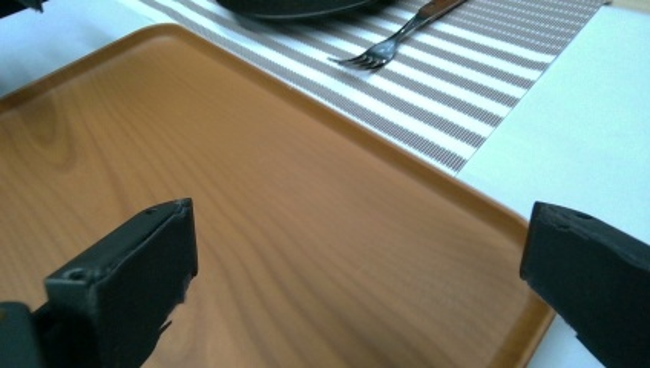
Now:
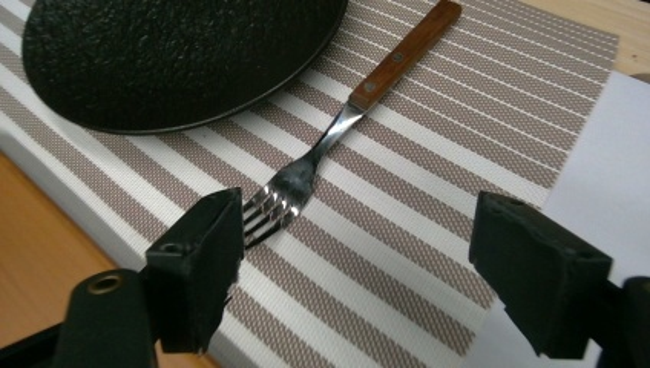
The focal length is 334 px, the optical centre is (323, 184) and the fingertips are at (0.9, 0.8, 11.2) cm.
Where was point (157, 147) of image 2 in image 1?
[279, 36]
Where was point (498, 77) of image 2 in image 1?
[521, 10]
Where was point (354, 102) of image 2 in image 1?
[421, 15]
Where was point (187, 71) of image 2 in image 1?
out of view
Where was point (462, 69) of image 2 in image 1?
[496, 7]
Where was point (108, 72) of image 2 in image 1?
out of view
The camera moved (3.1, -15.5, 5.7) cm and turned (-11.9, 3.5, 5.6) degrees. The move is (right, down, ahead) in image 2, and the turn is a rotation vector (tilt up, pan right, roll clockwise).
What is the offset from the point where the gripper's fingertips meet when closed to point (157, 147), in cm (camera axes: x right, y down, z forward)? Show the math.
In image 1: (279, 36)
Lens distortion: small
Corrected for the turn = (279, 36) rotated by (11.9, -3.5, -5.6) degrees = (231, -52)
Parallax in y = -52 - 147 = -199 px
Pixels from centre = -52 - 184 = -236 px
Depth = (focal length * move down - pixels from centre * move ahead) / parallax = (334 * (-15.5) - (-236) * 5.7) / (-199) = (-5177 - (-1345.2)) / (-199) = -3831.8 / (-199) = 19.3 cm
Right of the camera = (x - centre x) * depth / focal length = (157 - 323) * 19.3 / 334 = -9.6 cm
Down from the camera = (y - centre y) * depth / focal length = (147 - 184) * 19.3 / 334 = -2.1 cm
Offset = (right, down, depth) - fingertips = (-9.6, -2.1, 19.3) - (0.9, 0.8, 11.2) = (-10.5, -2.9, 8.1) cm
If I closed now, would that point be between the fingertips? no
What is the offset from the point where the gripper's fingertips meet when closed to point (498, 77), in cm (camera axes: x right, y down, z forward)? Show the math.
In image 1: (521, 10)
Lens distortion: small
Corrected for the turn = (521, 10) rotated by (11.9, -3.5, -5.6) degrees = (498, -103)
Parallax in y = -103 - 77 = -180 px
Pixels from centre = -103 - 184 = -287 px
Depth = (focal length * move down - pixels from centre * move ahead) / parallax = (334 * (-15.5) - (-287) * 5.7) / (-180) = (-5177 - (-1635.9)) / (-180) = -3541.1 / (-180) = 19.7 cm
Right of the camera = (x - centre x) * depth / focal length = (498 - 323) * 19.7 / 334 = 10.3 cm
Down from the camera = (y - centre y) * depth / focal length = (77 - 184) * 19.7 / 334 = -6.3 cm
Offset = (right, down, depth) - fingertips = (10.3, -6.3, 19.7) - (0.9, 0.8, 11.2) = (9.4, -7.1, 8.5) cm
If I closed now, would that point be between the fingertips? no
